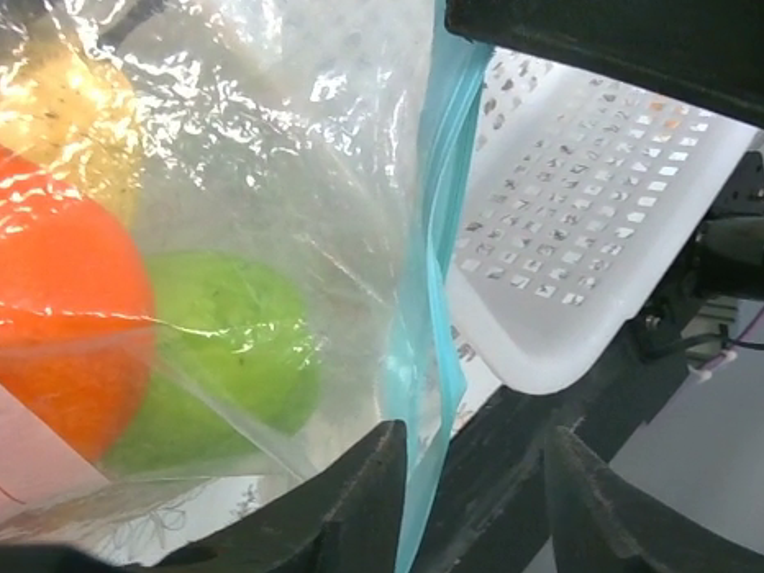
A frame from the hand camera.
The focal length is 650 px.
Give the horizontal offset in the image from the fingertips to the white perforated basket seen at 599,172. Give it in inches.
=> 2.3 in right
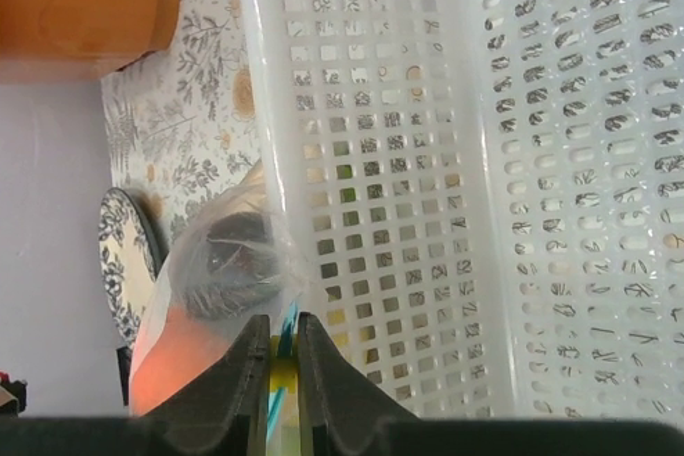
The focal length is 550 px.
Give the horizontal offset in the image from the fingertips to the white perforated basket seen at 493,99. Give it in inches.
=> 3.8 in right
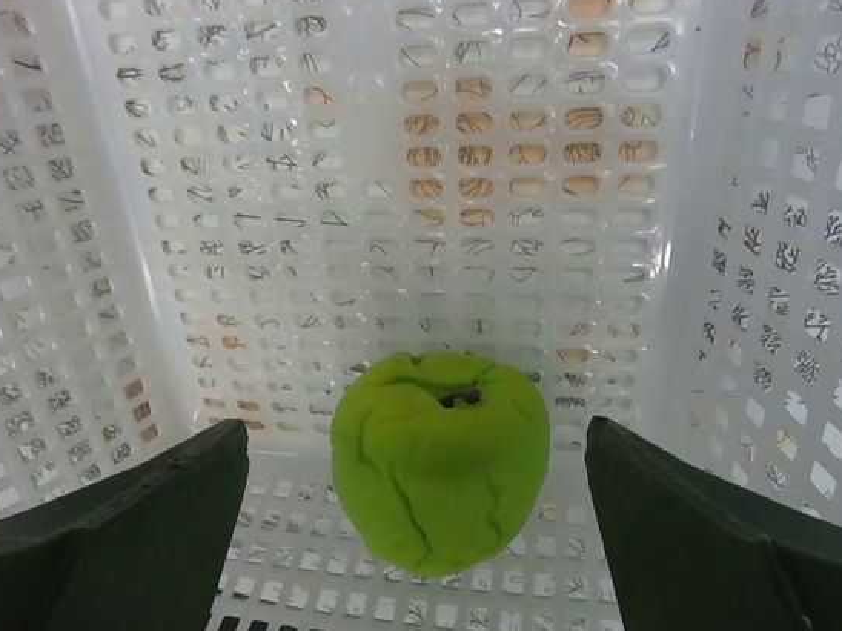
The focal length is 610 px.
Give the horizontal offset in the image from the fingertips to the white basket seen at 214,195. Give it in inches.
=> 2.8 in left
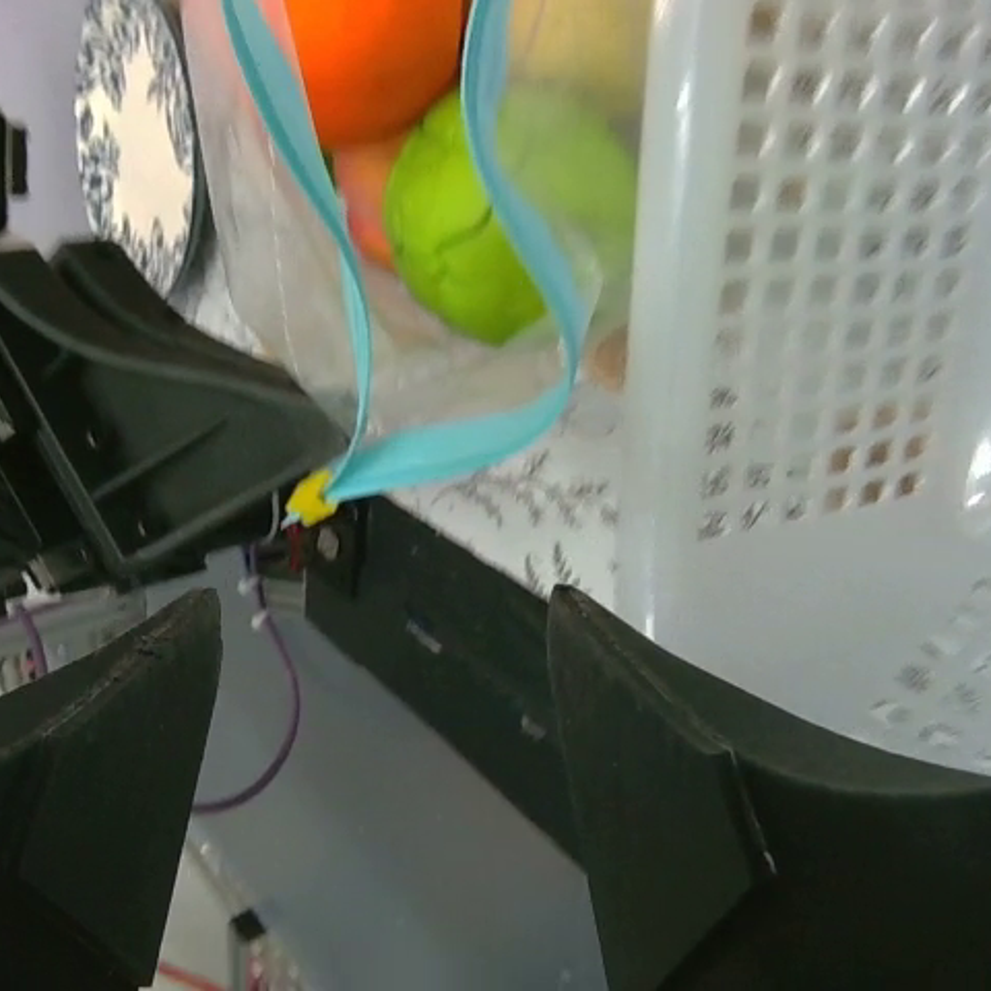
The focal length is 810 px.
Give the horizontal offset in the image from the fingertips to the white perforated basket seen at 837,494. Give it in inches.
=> 4.5 in right
